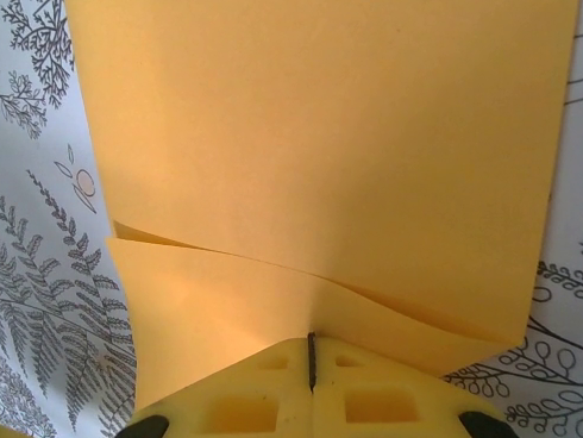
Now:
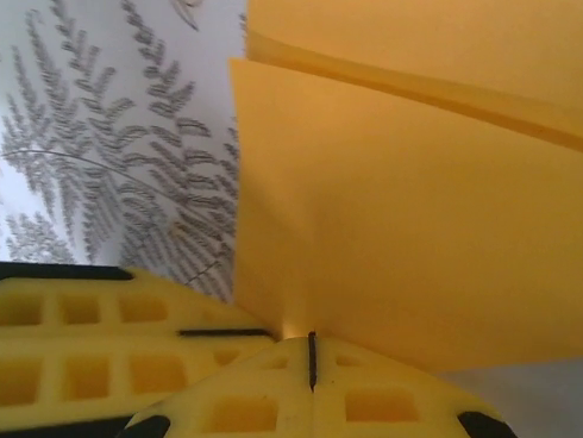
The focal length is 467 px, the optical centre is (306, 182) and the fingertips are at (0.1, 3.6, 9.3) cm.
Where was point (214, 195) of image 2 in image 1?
[129, 334]
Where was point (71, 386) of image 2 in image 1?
out of view
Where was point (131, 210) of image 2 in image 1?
[69, 346]
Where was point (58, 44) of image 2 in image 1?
out of view
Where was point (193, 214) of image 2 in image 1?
[117, 349]
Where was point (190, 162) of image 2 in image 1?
[108, 308]
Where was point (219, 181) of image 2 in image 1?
[129, 323]
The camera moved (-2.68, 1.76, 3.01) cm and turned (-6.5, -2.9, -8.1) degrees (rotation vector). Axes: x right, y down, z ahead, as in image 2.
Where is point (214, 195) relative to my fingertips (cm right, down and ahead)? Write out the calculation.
In image 1: (129, 334)
Lens distortion: small
Corrected for the turn = (129, 334) rotated by (6.5, 2.9, 8.1) degrees = (145, 252)
Disparity in x = 145 - 214 = -69 px
Pixels from centre = 145 - 306 = -161 px
Depth = (focal length * move right - pixels from centre * move ahead) / disparity = (467 * (-2.68) - (-161) * 3.01) / (-69) = (-1251.56 - (-484.61)) / (-69) = -766.95 / (-69) = 11.1 cm
Right of the camera = (x - centre x) * depth / focal length = (214 - 306) * 11.1 / 467 = -2.2 cm
Down from the camera = (y - centre y) * depth / focal length = (195 - 182) * 11.1 / 467 = 0.3 cm
Offset = (right, down, depth) - fingertips = (-2.2, 0.3, 11.1) - (0.1, 3.6, 9.3) = (-2.3, -3.3, 1.8) cm
Between the fingers? no
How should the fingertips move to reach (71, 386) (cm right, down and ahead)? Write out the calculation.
In image 1: out of view, so can't triangulate
Estimated depth ≈ 7.9 cm
Right of the camera = (x - centre x) * depth / focal length = (71 - 306) * 7.9 / 467 = -4.0 cm
Down from the camera = (y - centre y) * depth / focal length = (386 - 182) * 7.9 / 467 = 3.5 cm
Offset = (right, down, depth) - fingertips = (-4.0, 3.5, 7.9) - (0.1, 3.6, 9.3) = (-4.1, -0.1, -1.4) cm
Between the fingers? maybe
